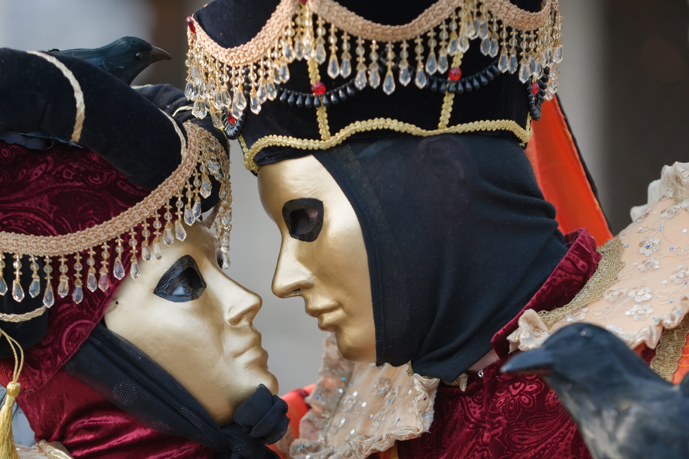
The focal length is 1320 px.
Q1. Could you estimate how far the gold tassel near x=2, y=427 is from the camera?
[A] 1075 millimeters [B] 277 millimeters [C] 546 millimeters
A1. A

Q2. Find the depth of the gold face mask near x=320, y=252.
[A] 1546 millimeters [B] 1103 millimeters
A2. B

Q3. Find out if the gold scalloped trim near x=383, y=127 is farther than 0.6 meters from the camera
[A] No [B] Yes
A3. B

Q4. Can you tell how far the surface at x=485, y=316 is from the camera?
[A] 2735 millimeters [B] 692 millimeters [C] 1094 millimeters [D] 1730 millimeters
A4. C

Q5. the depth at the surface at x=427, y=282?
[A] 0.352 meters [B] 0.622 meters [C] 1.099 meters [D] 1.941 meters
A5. C

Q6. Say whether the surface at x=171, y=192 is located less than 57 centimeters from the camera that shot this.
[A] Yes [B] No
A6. B

